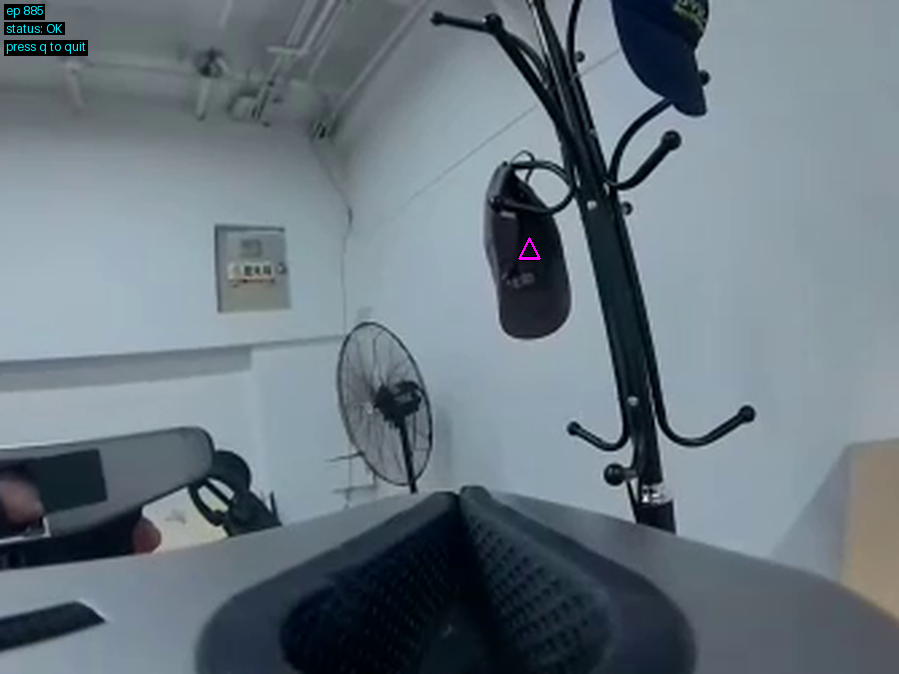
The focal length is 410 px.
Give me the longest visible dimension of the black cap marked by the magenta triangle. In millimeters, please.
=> Around 302 millimeters
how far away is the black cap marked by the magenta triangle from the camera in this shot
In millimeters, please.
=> Around 726 millimeters
